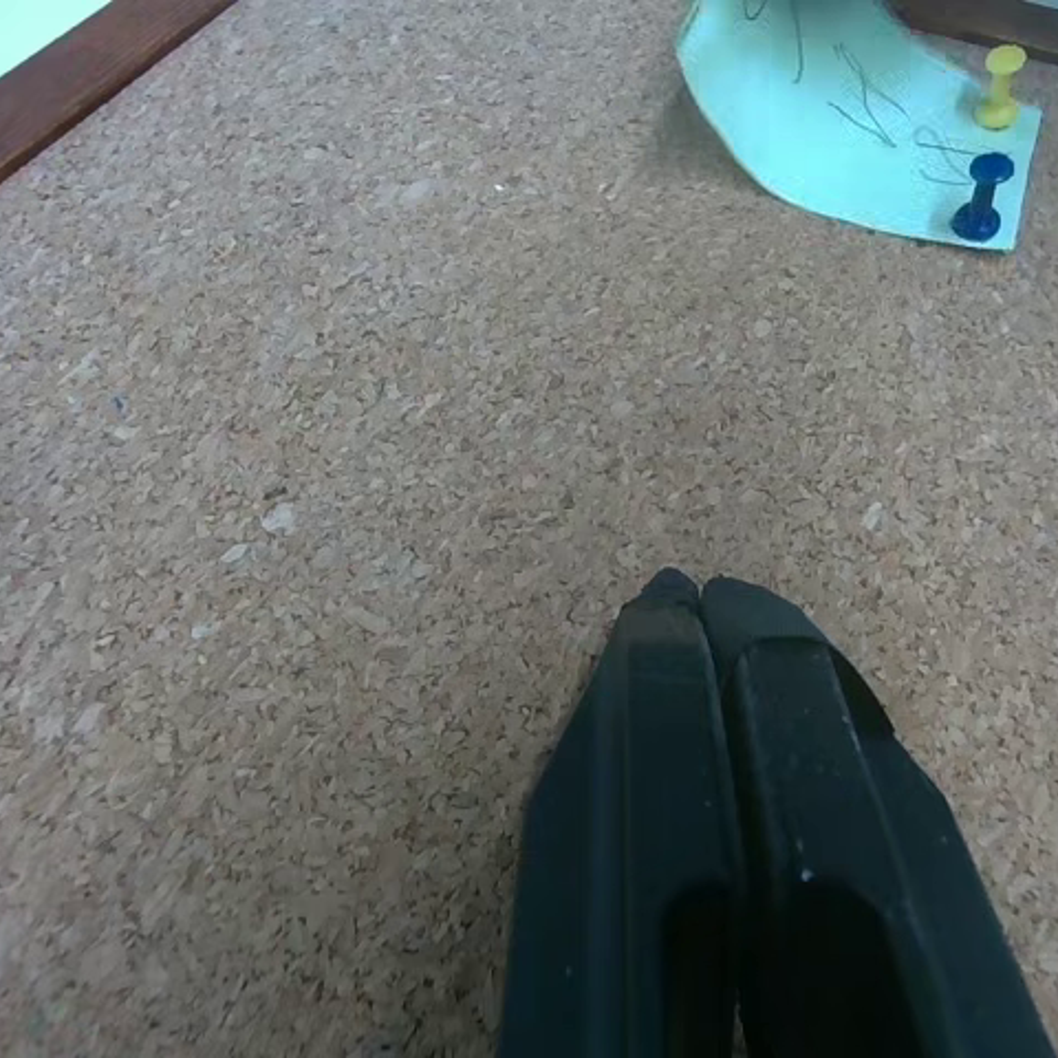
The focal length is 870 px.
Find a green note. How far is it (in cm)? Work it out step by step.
Location: (847, 124)
Edges: (682, 77), (1034, 147)
Size in pixels = sqrt((1034 - 682)^2 + (147 - 77)^2) = 359 px
Actual size: about 6.8 cm
Distance = focal length * actual size / size in pixels = 870 * 6.8 / 359 = 16.5 cm
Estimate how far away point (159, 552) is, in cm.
10.7
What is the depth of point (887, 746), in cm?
7.2
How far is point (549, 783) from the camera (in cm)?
7.6
